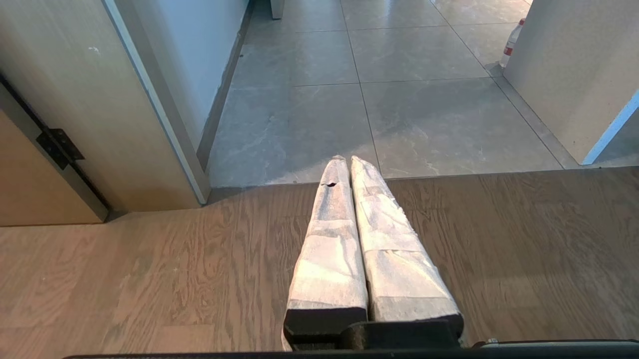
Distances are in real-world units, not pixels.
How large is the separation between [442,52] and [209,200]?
4.502 ft

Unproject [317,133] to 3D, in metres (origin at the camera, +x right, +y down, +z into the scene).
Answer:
(-0.008, -0.200, 1.219)

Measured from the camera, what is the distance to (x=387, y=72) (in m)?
1.522

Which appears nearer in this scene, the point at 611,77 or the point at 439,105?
the point at 611,77

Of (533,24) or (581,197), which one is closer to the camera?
(581,197)

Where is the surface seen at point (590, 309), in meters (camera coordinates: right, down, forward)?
(0.634, 0.288, 0.745)

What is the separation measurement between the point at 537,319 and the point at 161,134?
0.983 metres

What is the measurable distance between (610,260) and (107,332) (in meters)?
1.257

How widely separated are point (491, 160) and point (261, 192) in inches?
30.72

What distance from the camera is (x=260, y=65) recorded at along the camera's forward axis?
1.607m

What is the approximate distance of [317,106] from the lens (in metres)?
1.339

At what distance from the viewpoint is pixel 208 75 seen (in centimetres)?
122.3

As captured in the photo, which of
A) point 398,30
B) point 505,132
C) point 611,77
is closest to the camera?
point 611,77

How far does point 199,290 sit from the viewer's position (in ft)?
2.635

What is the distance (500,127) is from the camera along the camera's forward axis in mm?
1209

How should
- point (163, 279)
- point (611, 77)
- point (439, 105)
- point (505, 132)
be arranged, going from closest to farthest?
1. point (163, 279)
2. point (611, 77)
3. point (505, 132)
4. point (439, 105)

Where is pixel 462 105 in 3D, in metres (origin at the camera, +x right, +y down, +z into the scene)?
(0.587, -0.330, 1.312)

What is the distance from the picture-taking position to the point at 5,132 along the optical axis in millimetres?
708

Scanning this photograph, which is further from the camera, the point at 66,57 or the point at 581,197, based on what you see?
the point at 581,197

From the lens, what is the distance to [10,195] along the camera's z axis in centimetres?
85.3

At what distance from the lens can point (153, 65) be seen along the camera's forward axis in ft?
2.318

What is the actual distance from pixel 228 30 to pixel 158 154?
39.18 inches

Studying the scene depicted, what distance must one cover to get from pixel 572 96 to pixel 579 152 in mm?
191
